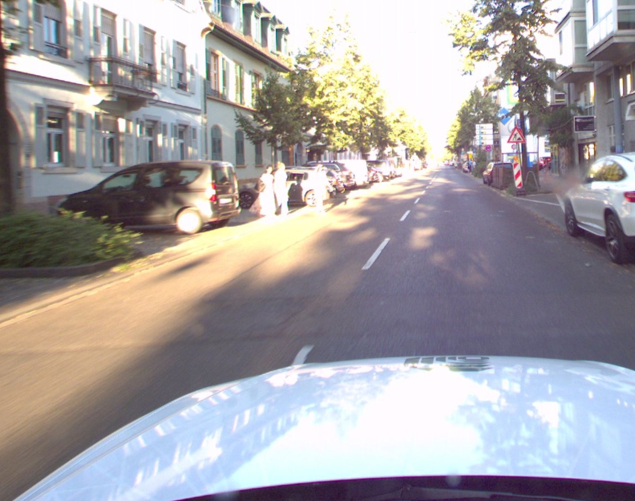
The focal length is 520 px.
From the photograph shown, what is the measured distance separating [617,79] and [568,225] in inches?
562

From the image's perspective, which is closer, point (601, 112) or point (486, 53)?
point (486, 53)

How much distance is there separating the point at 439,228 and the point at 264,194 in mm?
7157

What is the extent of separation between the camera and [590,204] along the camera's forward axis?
811cm

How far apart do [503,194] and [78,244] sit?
1743 cm

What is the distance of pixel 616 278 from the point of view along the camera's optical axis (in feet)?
20.5

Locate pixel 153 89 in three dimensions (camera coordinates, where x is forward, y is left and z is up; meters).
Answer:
(23.41, 6.66, 6.77)

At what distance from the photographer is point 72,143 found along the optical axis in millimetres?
19147

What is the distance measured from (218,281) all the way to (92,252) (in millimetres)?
2779

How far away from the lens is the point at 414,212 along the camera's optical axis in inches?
617

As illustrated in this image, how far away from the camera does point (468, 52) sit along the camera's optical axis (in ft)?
72.4

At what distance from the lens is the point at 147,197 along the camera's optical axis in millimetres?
13947

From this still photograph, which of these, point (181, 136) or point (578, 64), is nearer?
point (578, 64)

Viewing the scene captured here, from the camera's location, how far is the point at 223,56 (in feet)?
98.1

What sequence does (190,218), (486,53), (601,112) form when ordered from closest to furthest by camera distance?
1. (190,218)
2. (486,53)
3. (601,112)

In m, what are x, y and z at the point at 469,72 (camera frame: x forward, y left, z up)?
(21.45, -6.64, 7.67)

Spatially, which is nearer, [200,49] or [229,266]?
[229,266]

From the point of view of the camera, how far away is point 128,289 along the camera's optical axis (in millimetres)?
8154

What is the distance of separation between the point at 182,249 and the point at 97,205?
3.93m

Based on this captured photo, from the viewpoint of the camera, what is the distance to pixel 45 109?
59.1 ft

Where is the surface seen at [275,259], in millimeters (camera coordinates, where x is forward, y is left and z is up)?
(9242, 595, -111)

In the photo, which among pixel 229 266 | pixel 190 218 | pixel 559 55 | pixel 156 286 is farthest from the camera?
pixel 559 55

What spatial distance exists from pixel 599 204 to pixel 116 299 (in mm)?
6947
